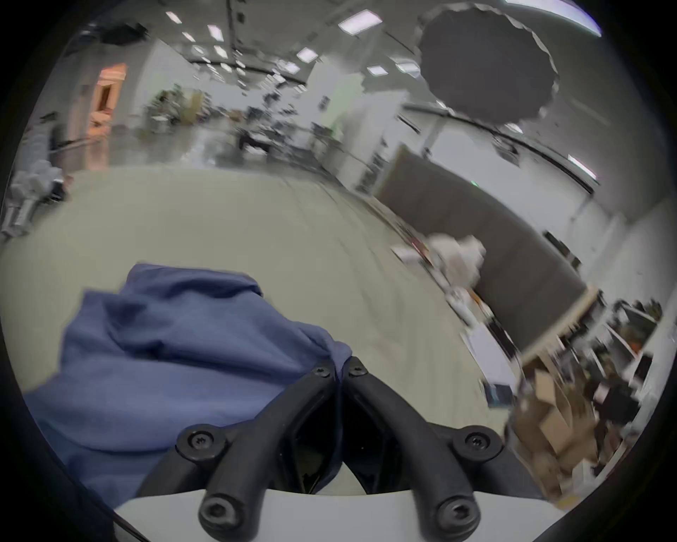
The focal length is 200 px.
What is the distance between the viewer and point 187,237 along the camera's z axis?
0.989 feet

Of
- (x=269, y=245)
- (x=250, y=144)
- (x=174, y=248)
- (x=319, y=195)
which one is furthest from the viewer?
(x=250, y=144)

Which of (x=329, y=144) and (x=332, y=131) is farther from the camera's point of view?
(x=329, y=144)

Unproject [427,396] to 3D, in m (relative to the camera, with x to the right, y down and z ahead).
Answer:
(0.139, 0.194, 0.253)

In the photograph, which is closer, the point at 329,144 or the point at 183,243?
the point at 183,243

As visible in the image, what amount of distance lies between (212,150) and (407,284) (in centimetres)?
373.9

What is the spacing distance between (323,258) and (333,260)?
0.93 inches

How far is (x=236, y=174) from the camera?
639 millimetres

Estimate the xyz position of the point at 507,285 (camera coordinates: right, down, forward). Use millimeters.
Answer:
(611, 50, 555)

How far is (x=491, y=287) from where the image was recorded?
60.8 cm

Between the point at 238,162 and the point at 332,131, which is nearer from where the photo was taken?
the point at 238,162

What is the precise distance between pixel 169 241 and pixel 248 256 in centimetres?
15.8

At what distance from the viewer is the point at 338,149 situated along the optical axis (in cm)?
319.2

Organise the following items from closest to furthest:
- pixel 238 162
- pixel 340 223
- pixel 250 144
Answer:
pixel 340 223 < pixel 238 162 < pixel 250 144

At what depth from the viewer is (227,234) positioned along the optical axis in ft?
1.177

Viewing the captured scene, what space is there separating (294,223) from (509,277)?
74.5 centimetres

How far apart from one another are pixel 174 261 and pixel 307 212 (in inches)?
16.32

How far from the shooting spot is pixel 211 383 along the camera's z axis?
0.139 metres

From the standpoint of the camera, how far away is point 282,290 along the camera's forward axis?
1.018 feet

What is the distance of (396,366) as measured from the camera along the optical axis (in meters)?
0.280

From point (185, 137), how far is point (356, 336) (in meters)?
5.202

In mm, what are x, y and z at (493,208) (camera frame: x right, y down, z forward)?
(589, -241, 589)

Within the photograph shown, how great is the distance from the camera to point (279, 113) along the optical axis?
2800 millimetres
